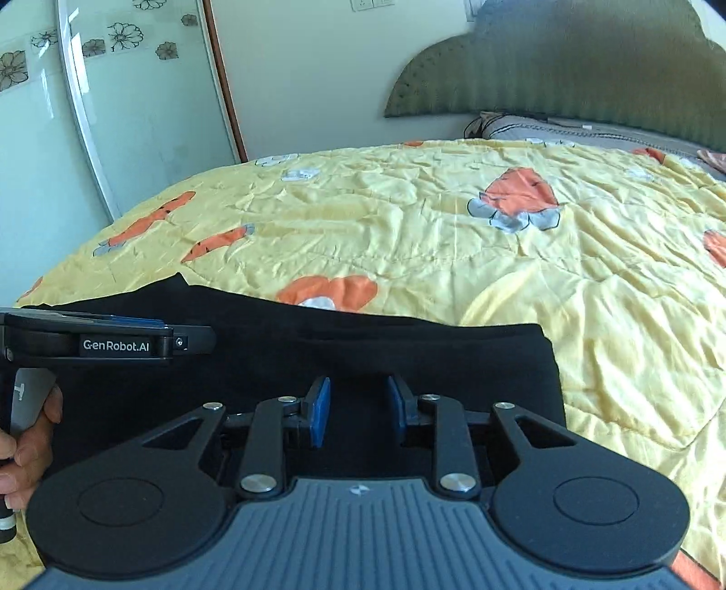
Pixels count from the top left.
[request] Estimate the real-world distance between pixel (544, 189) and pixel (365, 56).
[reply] It's about 116.4 cm.
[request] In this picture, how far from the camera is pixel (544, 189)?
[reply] 35.1 cm from the camera.
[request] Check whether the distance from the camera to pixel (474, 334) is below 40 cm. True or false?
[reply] True
